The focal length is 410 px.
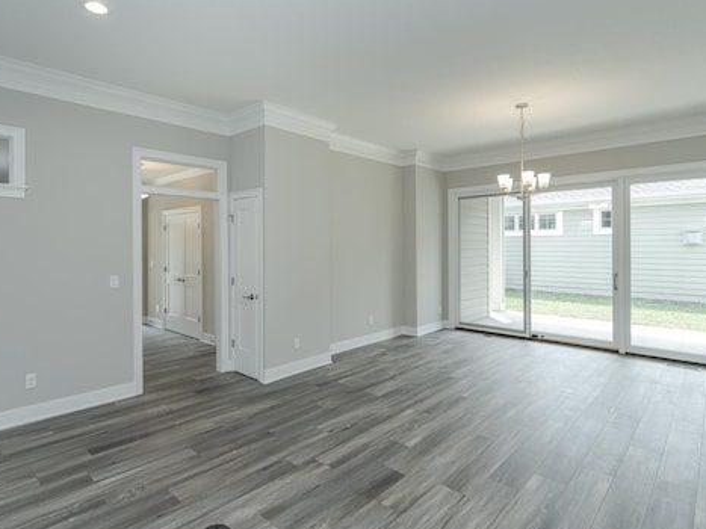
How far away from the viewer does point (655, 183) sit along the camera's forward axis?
5.92 m

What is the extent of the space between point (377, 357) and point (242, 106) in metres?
3.69

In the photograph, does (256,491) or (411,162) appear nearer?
(256,491)

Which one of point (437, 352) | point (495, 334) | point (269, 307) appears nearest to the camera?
point (269, 307)

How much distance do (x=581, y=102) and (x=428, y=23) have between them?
106 inches

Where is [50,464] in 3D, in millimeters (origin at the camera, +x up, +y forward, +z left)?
(-1433, 2777, 2176)

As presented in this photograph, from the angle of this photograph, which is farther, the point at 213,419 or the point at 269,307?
the point at 269,307

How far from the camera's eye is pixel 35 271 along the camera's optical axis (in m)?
3.39

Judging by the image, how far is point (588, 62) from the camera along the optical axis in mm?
3672

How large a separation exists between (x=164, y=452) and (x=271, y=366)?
174 cm

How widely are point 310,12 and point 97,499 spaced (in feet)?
11.2

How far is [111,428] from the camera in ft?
11.1

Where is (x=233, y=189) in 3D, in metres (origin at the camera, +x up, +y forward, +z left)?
(0.93, 4.85, 1.50)

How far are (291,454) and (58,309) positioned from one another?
8.27 feet

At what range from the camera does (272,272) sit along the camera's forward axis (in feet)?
15.3

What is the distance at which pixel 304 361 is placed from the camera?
5.08m

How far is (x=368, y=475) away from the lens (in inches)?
112

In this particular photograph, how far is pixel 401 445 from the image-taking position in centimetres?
329

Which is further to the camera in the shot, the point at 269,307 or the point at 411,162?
the point at 411,162

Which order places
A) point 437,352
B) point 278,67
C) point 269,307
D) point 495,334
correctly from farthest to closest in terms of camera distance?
point 495,334 > point 437,352 > point 269,307 > point 278,67

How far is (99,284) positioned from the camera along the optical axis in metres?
3.81

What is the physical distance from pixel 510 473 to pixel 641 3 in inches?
128

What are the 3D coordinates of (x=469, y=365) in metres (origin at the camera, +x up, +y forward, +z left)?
(-1.28, 5.47, -1.46)
